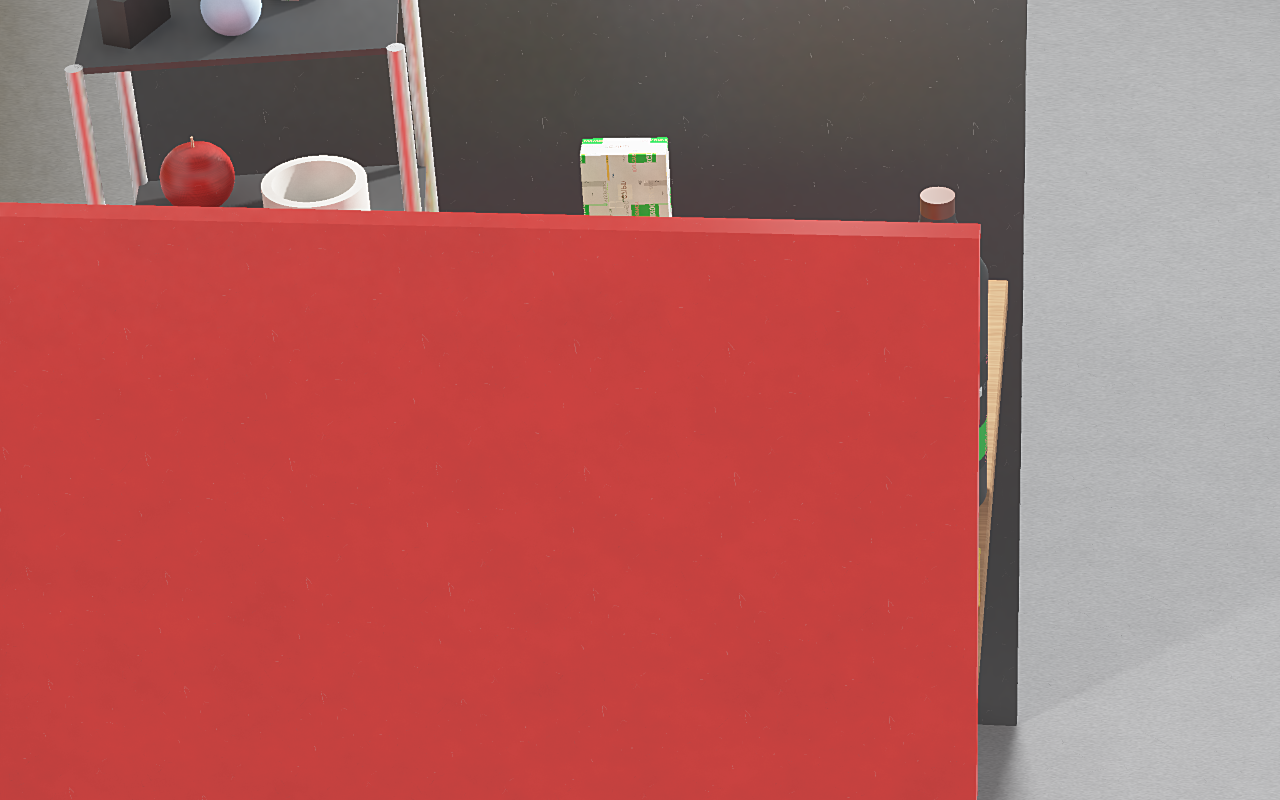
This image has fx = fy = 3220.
(1) Where along the depth axis is pixel column 308, row 15, counting from the camera?
A: 4.94 m
B: 2.72 m
Solution: B
(2) distance pixel column 124, row 123 and pixel column 288, row 64
A: 2.48 m
B: 0.47 m
C: 0.82 m
D: 1.43 m
Solution: B
(3) Estimate the real-world distance between pixel column 70, row 56 and pixel column 135, row 177.
A: 2.45 m
B: 1.26 m
Solution: A
(4) What's the depth of pixel column 70, row 56 in this frame?
A: 10.75 m
B: 5.36 m
C: 2.67 m
Solution: B
(5) Estimate depth: pixel column 135, row 177.
A: 2.98 m
B: 14.38 m
C: 1.36 m
D: 6.55 m
Solution: A
